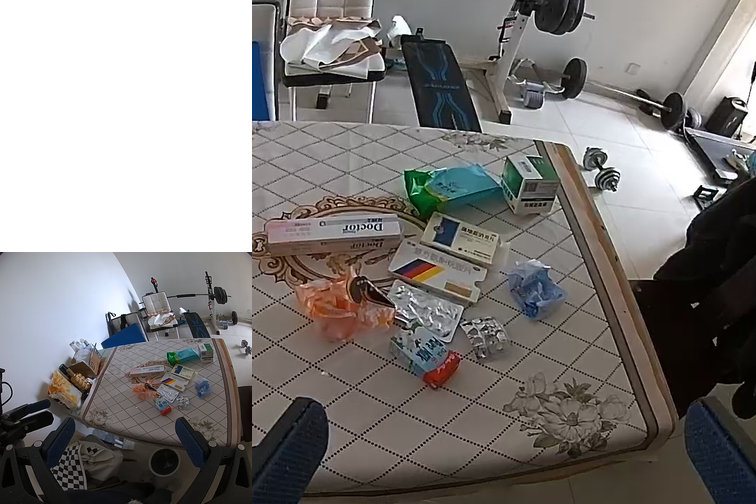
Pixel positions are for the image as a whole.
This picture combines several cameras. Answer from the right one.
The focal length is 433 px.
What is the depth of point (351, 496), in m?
0.48
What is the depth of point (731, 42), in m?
2.69
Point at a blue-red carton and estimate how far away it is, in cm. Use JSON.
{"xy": [427, 356], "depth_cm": 55.7}
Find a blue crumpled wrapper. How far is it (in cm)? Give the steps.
Pixel: (536, 287)
Opposite edges: (518, 263), (547, 309)
Size in the image = sqrt((547 - 518)**2 + (309 - 263)**2) = 54 px
True size ~ 9.1 cm
Distance from the camera = focal length * true size / size in the image = 433 * 9.1 / 54 = 73.0 cm
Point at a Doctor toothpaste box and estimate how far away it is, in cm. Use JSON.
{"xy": [334, 235], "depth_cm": 62.1}
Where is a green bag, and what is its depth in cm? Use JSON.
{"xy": [451, 187], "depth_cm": 74.3}
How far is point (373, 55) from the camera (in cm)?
156.3
